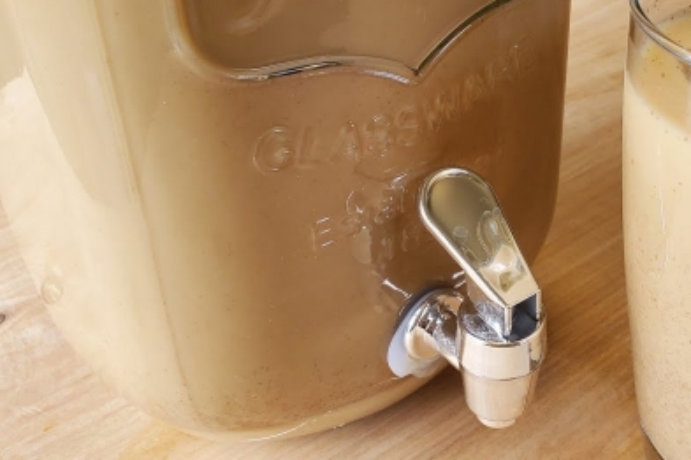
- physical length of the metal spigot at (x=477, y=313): 0.065 m
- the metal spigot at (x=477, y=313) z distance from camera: 0.353 m
